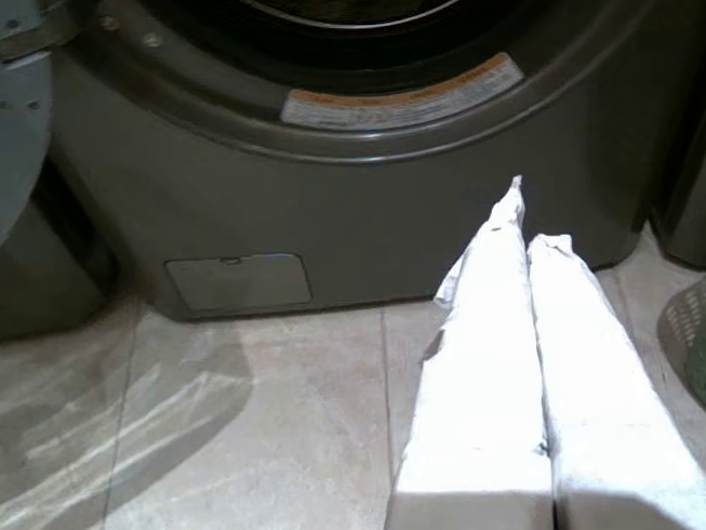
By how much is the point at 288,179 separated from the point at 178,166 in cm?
10.5

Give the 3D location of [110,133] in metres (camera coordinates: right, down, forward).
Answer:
(-0.219, -0.120, 0.691)

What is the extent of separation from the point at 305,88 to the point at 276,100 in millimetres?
30

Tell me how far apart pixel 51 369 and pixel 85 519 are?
0.213 meters

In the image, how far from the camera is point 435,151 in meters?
0.733

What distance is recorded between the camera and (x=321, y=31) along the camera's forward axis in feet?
2.426

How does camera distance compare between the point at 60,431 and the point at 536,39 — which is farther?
the point at 60,431

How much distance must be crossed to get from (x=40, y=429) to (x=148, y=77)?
489 millimetres

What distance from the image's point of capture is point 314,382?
0.907 meters

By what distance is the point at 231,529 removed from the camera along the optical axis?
81.2cm

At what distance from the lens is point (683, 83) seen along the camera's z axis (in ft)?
2.298

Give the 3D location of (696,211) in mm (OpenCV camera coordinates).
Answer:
(439, -70, 849)

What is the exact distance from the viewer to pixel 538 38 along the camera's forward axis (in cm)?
66.3

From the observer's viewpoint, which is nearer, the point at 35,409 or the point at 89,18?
the point at 89,18

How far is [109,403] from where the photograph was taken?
0.923 meters

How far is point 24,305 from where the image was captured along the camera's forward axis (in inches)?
36.45

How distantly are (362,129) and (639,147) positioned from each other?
31.1cm

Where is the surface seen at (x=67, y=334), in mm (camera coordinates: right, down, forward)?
(-370, 93, 987)

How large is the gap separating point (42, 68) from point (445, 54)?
347mm

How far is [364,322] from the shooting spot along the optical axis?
95.0 cm

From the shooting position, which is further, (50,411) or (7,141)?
(50,411)
